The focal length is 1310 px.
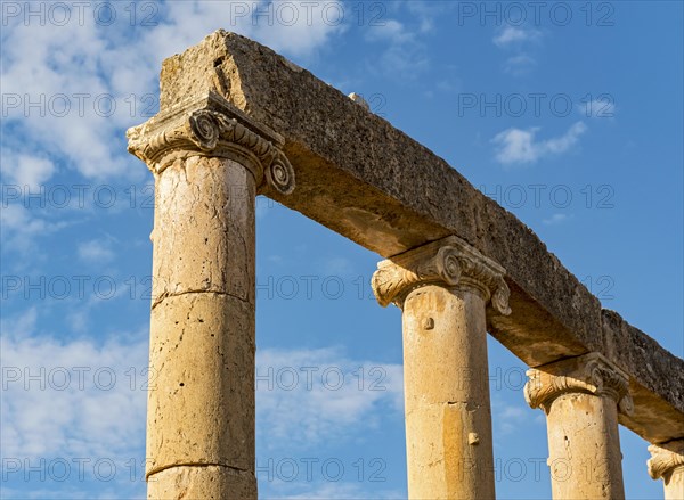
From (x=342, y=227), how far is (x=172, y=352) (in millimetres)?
4310

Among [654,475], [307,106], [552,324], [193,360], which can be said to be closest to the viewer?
[193,360]

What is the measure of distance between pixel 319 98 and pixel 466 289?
340 cm

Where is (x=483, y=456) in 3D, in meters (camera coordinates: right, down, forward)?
(1.71, 2.49, 15.82)

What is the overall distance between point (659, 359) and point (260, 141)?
10627 millimetres

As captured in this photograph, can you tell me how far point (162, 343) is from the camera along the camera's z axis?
12445 mm

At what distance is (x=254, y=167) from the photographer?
13.6 m

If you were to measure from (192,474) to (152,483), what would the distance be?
49cm

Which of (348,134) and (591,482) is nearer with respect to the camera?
(348,134)

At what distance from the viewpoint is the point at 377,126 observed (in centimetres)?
1573

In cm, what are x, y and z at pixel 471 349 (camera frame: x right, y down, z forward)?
(160, 122, 1620)

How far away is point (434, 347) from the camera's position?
53.1 ft

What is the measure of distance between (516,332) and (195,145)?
7.24 m

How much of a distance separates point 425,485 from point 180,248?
4.86 metres

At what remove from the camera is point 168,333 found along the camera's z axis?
12.4 metres

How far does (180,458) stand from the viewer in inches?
465

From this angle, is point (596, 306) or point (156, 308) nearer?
point (156, 308)

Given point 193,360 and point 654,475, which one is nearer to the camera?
point 193,360

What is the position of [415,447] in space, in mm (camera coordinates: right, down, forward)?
(896, 2404, 16000)

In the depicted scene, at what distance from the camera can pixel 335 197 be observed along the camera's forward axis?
15.3 metres

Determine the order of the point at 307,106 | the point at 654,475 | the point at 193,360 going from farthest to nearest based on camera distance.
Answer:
1. the point at 654,475
2. the point at 307,106
3. the point at 193,360

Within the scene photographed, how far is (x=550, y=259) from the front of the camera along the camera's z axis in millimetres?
18891

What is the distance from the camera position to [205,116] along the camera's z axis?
42.6ft
